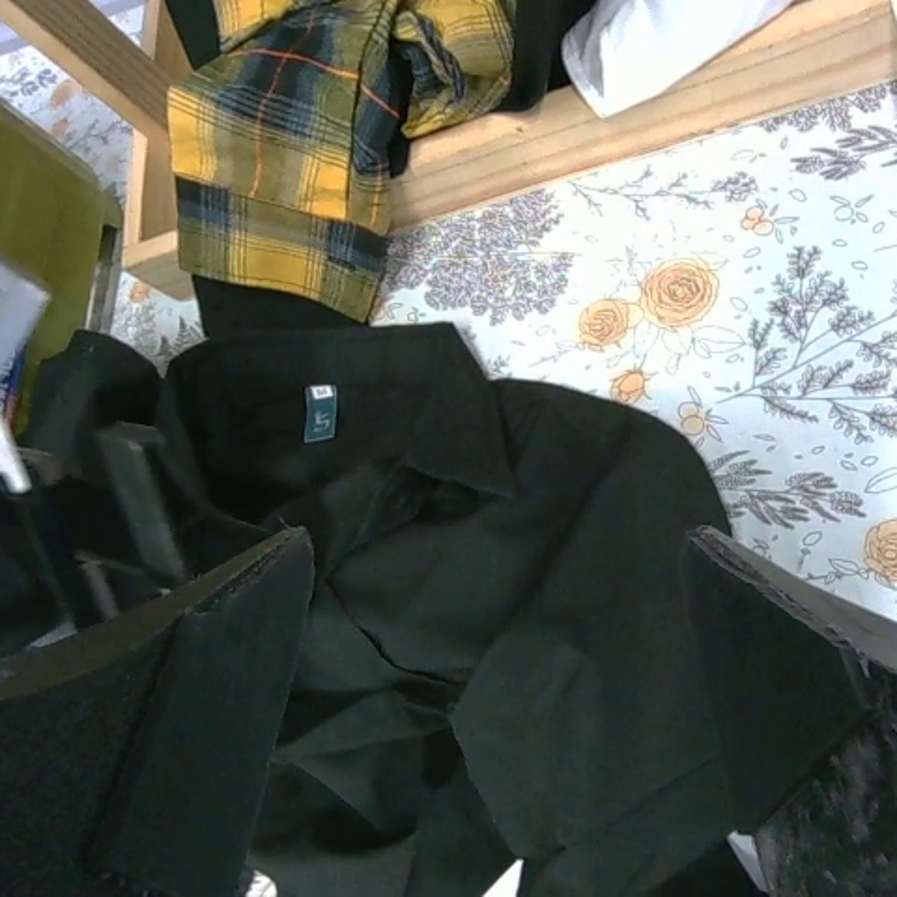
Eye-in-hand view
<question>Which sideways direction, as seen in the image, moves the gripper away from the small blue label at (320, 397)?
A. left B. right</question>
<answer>B</answer>
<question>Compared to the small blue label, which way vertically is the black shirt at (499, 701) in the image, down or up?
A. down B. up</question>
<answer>A</answer>
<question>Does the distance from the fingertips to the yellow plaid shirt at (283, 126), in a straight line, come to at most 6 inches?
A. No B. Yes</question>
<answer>A</answer>
